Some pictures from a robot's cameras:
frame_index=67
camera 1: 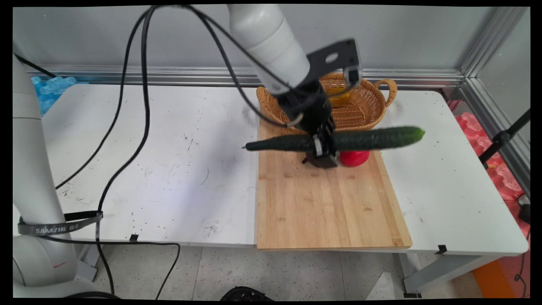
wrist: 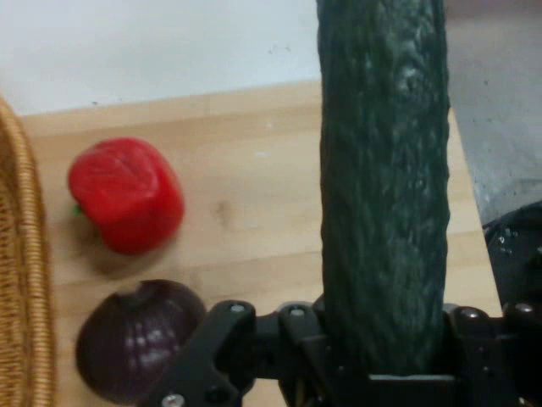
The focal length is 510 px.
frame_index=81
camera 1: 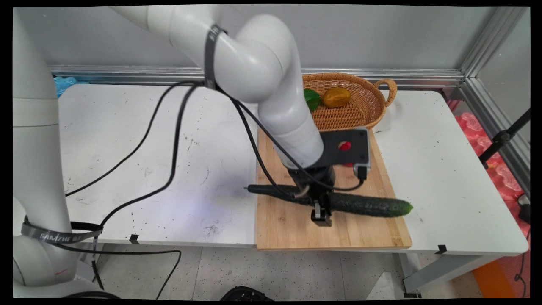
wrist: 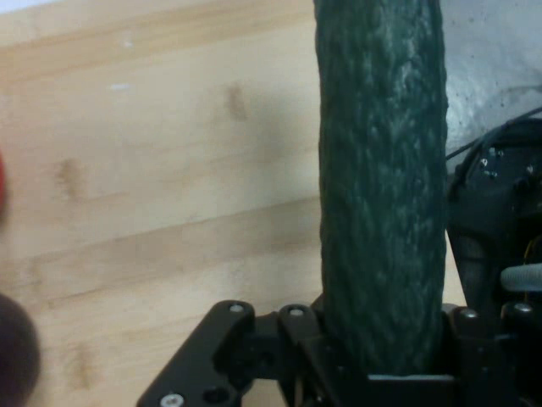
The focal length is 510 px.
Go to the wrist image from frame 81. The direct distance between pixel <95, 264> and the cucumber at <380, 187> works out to 19 centimetres.
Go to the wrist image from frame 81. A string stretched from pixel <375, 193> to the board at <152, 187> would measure 18 centimetres.
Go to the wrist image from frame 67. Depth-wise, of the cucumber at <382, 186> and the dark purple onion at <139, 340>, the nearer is the cucumber.
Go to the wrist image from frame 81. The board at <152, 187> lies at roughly 27 centimetres from the camera.
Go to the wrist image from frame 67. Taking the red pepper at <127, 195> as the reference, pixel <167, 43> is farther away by 10 centimetres.
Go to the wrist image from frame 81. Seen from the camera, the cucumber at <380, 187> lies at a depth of 12 centimetres.
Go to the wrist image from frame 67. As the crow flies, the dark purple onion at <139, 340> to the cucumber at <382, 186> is 22 centimetres.
